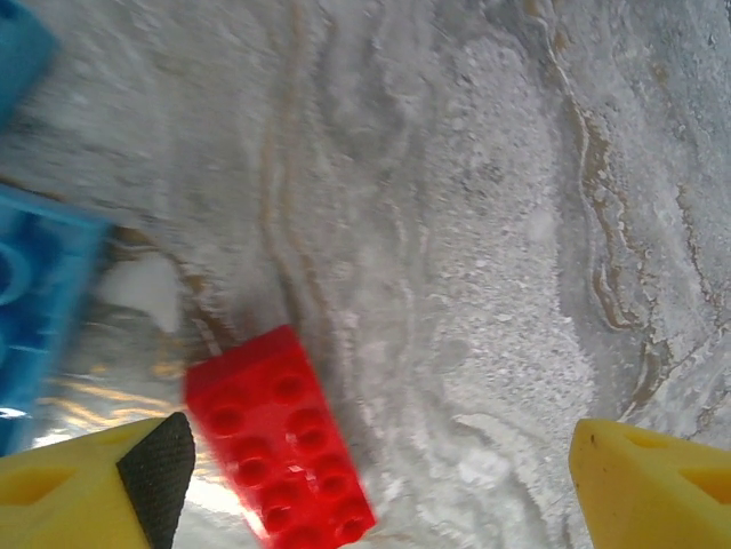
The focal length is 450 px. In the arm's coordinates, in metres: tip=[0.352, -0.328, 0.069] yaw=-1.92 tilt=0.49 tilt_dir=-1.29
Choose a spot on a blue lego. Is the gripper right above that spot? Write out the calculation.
Blue lego: pixel (34, 309)
Spot straight below the gripper: (313, 366)
Gap right in the image ~ -0.064 m
Gap up in the image ~ 0.029 m
Image right, in the arm's axes = (cos(yaw), sin(yaw)) = (cos(-1.92), sin(-1.92)) = (-0.342, -0.940)
Image up, in the arm's axes = (-sin(yaw), cos(yaw)) = (0.940, -0.342)
Move = gap right * image right + gap up * image up = -0.064 * (-0.342, -0.940) + 0.029 * (0.940, -0.342) = (0.049, 0.050) m
Target = tip + move = (0.352, -0.328) + (0.049, 0.050) = (0.401, -0.278) m
Length of the move = sqrt(0.049**2 + 0.050**2) = 0.070 m
Lined up (within 0.02 m)? 0.070 >= 0.02, so no
